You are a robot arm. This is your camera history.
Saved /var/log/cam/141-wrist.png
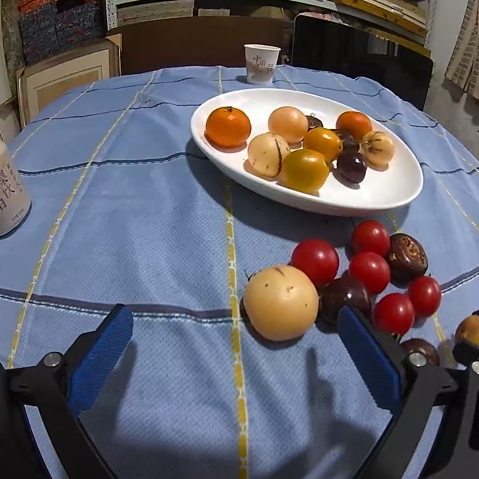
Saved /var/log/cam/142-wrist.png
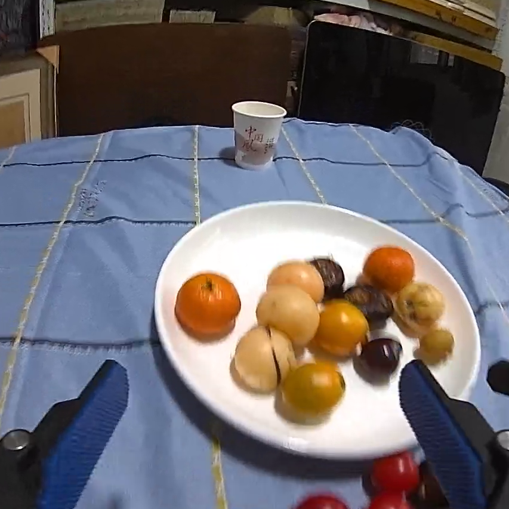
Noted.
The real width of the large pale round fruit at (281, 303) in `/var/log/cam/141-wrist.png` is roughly 0.04 meters.
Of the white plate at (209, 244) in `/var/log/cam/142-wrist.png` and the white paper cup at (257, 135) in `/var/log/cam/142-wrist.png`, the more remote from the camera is the white paper cup.
